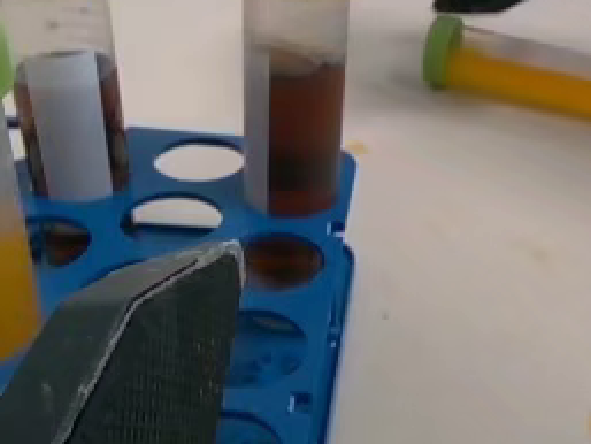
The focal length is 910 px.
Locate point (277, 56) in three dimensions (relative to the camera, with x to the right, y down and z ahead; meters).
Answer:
(-0.004, -0.045, 0.247)

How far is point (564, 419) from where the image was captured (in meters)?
0.256

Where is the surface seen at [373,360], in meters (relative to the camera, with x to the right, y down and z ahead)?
(0.025, 0.043, 0.281)

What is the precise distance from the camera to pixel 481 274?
315 mm

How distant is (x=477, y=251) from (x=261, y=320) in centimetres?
11.8

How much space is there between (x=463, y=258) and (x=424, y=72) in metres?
0.144

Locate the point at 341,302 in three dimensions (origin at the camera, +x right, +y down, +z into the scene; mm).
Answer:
(16, 26, 294)

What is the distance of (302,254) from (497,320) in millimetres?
75

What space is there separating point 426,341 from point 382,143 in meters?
0.127

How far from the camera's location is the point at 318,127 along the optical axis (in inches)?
10.25

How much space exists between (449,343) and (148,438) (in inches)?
8.52

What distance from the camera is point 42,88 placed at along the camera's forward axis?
0.259 metres

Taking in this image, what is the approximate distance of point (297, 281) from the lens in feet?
0.848

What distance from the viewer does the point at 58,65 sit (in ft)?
0.839

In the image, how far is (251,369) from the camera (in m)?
0.228

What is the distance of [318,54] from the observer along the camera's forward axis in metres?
0.248

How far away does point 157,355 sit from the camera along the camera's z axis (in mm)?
81

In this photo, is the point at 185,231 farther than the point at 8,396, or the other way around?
the point at 185,231

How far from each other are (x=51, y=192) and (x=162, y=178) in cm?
3.2
